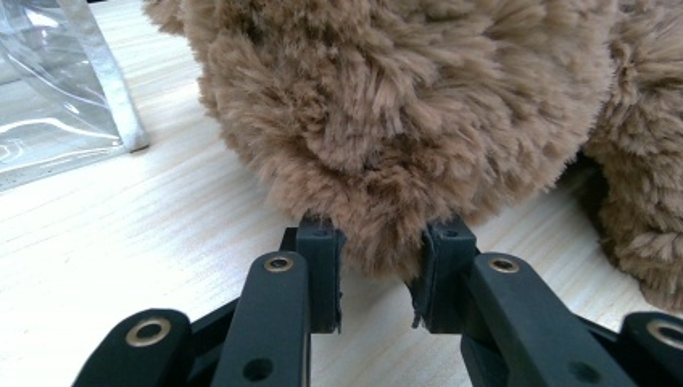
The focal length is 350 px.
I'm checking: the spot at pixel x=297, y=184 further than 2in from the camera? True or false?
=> True
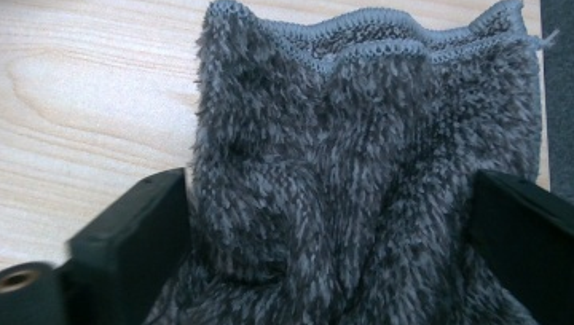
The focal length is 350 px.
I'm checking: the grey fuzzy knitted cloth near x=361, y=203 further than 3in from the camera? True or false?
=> True
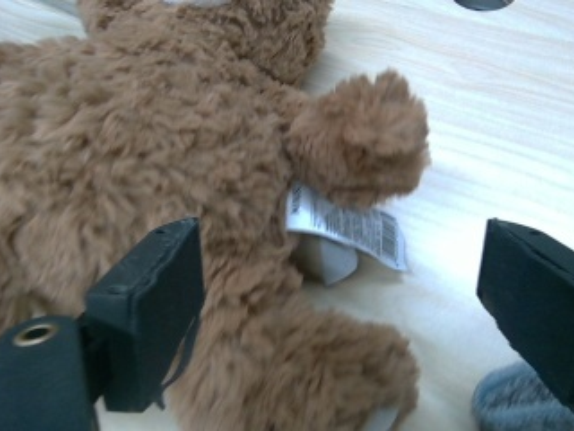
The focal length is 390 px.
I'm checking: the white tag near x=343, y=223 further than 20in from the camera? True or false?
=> False
